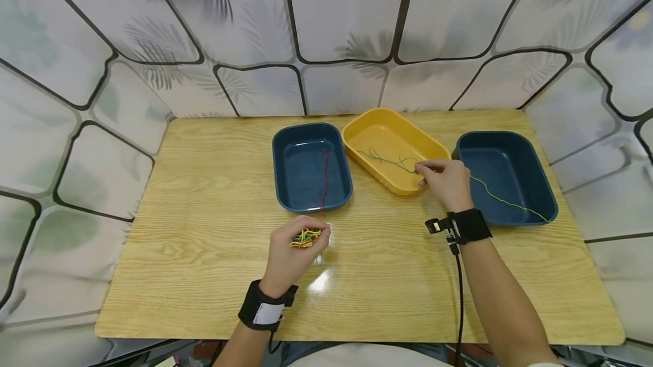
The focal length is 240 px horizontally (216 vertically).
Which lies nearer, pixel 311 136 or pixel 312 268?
pixel 312 268

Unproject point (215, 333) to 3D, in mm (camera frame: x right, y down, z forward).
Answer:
(-214, 324, 474)

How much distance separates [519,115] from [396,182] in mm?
421

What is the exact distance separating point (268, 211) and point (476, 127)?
1.984 feet

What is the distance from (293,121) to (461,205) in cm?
47.8

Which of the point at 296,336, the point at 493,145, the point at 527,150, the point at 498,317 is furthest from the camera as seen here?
the point at 493,145

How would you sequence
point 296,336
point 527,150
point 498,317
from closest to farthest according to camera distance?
point 498,317
point 296,336
point 527,150

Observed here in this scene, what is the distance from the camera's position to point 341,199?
575 mm

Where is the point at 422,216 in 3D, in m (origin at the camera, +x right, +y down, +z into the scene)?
(0.221, 0.084, 0.558)

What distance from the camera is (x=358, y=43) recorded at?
47.6cm

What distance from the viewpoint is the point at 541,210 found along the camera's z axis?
51.1 centimetres

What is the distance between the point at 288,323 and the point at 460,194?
410mm

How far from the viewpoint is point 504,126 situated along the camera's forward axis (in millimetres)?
659

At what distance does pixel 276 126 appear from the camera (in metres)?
0.691

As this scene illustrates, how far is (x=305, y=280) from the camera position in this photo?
50.2 centimetres

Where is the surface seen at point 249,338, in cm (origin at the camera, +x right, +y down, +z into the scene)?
(-10.8, 24.4, 34.6)

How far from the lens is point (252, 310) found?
347 mm

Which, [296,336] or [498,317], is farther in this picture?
[296,336]

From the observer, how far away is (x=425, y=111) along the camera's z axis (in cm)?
68.5

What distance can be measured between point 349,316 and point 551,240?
46.3 cm

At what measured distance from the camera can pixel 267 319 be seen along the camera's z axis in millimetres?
347

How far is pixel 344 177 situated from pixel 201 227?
0.356 m

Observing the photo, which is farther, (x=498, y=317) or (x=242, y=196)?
(x=242, y=196)
